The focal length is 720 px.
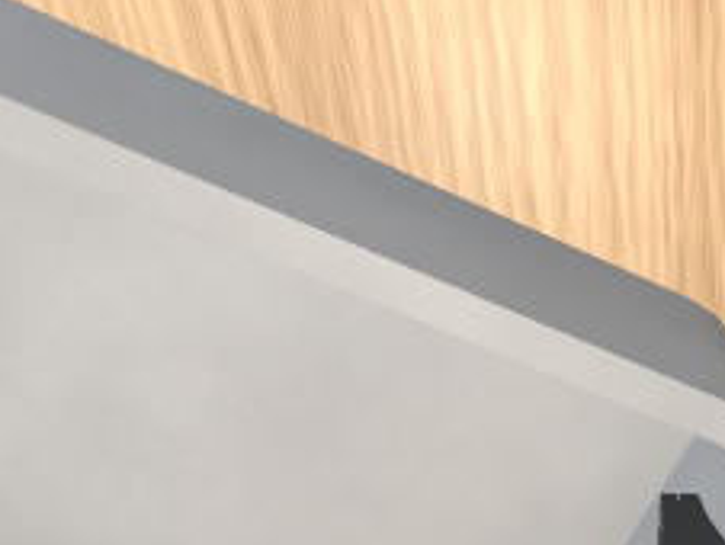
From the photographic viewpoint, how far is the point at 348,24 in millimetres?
141

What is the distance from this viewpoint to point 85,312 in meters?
0.174

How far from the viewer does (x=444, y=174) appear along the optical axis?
0.146 metres

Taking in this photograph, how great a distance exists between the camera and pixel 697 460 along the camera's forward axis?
0.143 metres

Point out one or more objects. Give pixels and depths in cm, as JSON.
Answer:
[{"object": "tray", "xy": [155, 418], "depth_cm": 18.0}]
